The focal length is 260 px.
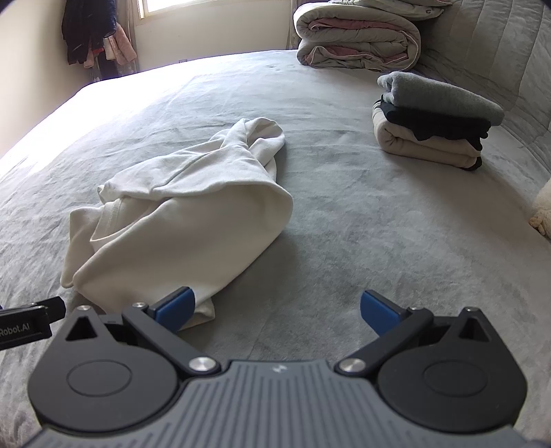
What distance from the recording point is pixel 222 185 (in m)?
0.23

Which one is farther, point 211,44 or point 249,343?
point 211,44

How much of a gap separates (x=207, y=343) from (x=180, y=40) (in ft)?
8.70

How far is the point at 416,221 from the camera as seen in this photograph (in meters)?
0.26

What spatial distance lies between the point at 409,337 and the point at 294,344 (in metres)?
0.13

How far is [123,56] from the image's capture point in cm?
170.1

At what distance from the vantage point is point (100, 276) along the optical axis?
0.17 m

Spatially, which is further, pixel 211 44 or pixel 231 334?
pixel 211 44

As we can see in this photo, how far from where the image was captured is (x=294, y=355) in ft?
0.58

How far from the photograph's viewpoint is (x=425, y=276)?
211 millimetres

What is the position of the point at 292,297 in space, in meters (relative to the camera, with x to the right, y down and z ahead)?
(0.013, 0.057, 0.210)

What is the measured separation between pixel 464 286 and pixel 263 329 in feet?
0.65

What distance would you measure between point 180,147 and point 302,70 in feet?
1.99

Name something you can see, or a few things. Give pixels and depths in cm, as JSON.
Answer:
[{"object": "white garment", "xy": [179, 213], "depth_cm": 21.6}]

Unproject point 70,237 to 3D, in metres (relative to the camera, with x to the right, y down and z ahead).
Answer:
(-0.207, 0.008, 0.195)

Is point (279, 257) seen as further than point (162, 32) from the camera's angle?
No

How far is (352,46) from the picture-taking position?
770mm

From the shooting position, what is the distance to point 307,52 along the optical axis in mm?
825
